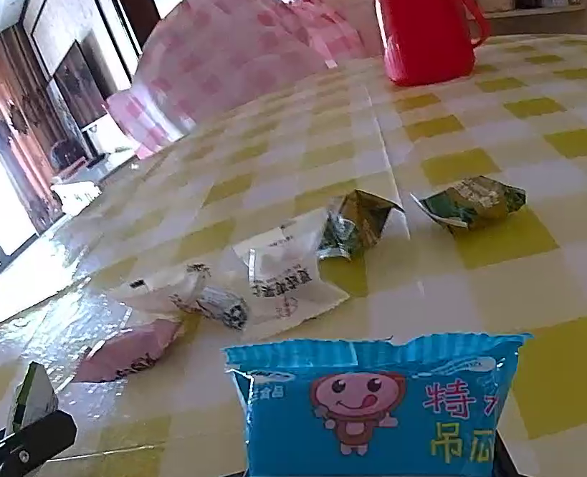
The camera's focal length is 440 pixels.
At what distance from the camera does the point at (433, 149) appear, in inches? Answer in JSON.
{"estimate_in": 15}

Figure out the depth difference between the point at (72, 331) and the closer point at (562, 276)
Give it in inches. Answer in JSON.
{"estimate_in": 7}

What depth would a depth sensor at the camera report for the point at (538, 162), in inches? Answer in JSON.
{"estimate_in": 12}

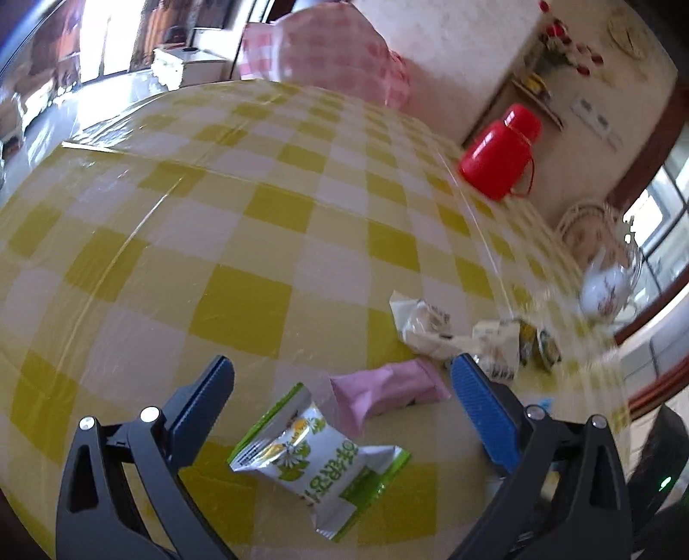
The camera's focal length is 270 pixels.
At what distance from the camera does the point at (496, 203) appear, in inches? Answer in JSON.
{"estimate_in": 21}

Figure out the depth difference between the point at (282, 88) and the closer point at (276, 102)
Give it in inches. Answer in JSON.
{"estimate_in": 3}

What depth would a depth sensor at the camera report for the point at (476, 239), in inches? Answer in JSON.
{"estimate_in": 14}

